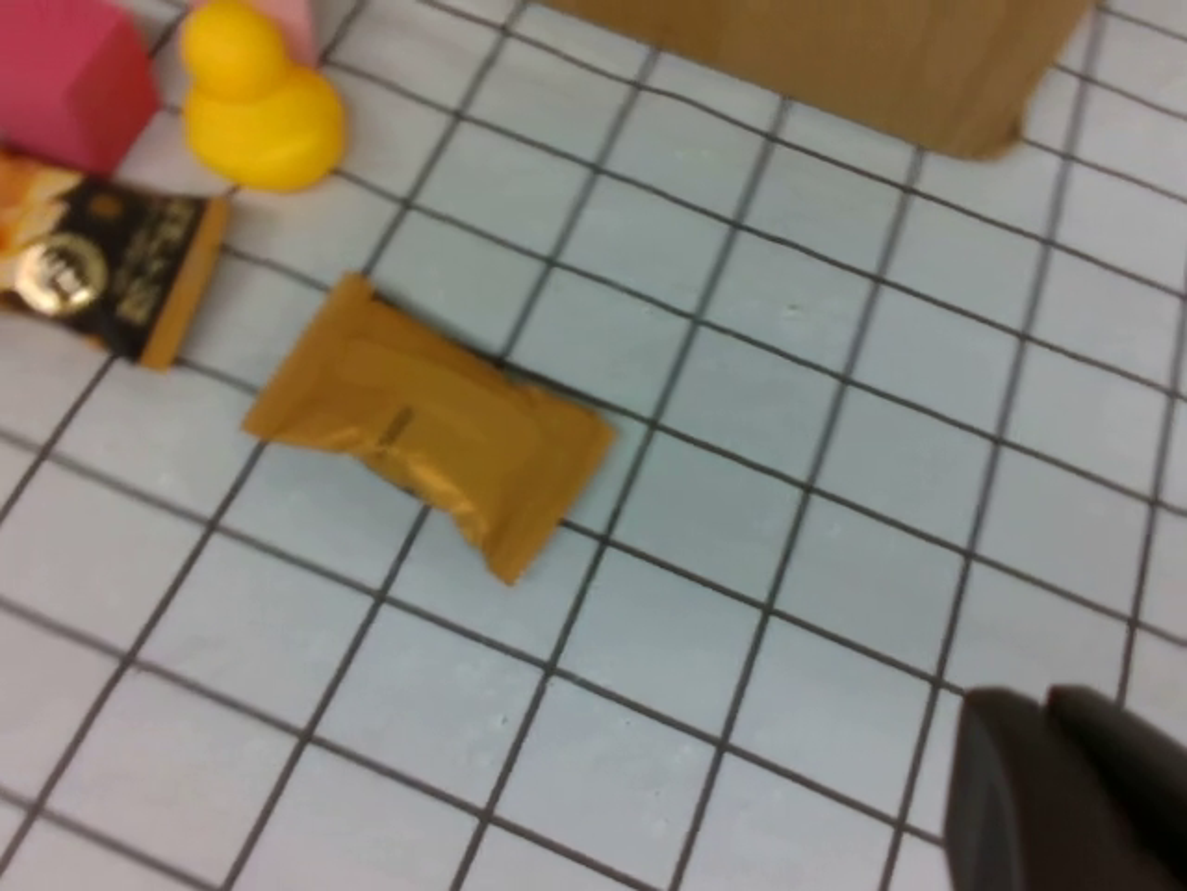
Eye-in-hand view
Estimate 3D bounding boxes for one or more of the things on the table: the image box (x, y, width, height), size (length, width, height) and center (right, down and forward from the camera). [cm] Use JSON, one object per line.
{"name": "gold snack wrapper", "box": [243, 275, 371, 310], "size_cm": [8.8, 5.2, 2.3], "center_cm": [-4.4, -0.6, 30.6]}

